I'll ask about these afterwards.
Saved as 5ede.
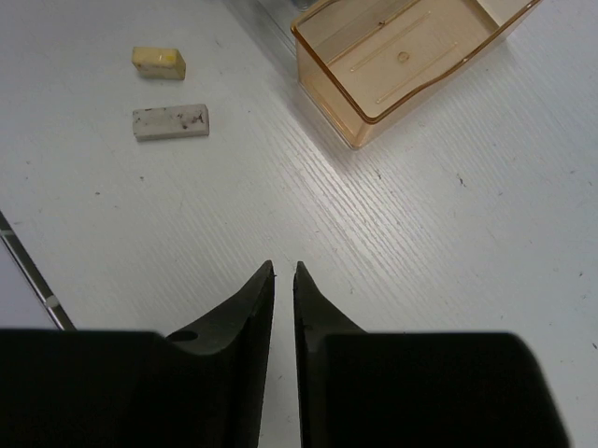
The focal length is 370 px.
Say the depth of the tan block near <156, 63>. 0.260 metres
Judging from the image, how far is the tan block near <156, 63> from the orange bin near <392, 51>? 0.176 metres
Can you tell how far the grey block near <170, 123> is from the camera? 0.265 metres
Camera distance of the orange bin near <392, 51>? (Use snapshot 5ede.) 0.281 metres
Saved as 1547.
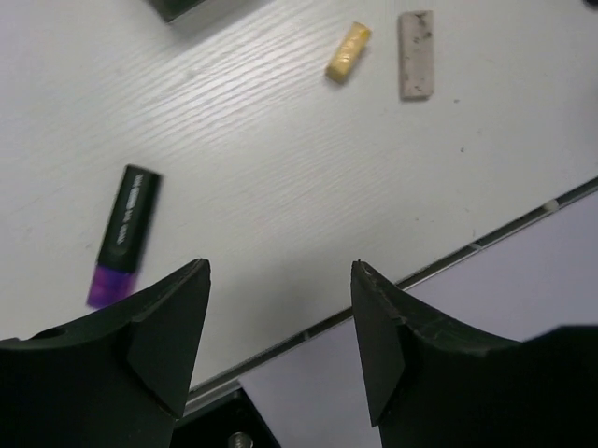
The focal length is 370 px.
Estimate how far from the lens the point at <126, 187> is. 0.247 metres
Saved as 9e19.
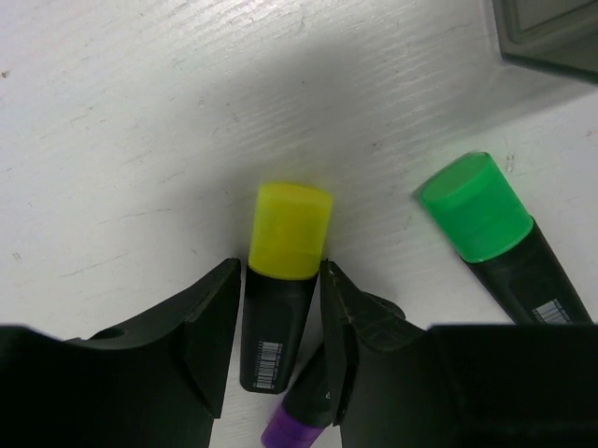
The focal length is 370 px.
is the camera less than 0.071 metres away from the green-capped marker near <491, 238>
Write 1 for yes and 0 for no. 0
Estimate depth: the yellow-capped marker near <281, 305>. 0.140 metres
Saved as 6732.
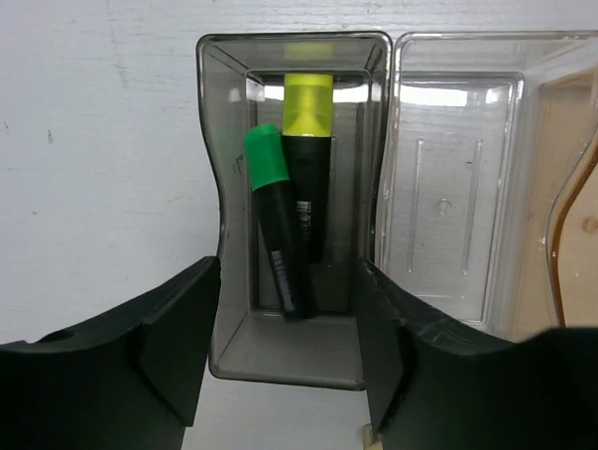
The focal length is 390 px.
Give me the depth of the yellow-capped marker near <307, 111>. 0.205 metres
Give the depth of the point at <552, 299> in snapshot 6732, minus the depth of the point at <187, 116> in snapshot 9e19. 0.106 metres
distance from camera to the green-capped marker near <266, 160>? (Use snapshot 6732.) 0.203 metres
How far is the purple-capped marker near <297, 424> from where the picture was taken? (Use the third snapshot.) 0.177 metres
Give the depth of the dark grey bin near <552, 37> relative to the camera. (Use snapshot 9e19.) 0.106 metres
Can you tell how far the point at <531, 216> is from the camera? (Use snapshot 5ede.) 0.269 metres
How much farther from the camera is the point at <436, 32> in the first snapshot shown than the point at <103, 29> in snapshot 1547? 0.043 metres
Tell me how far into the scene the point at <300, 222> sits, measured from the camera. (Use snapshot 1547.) 0.269 metres
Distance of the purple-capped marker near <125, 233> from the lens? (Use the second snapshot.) 0.249 metres
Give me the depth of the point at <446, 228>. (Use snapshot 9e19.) 0.128 metres
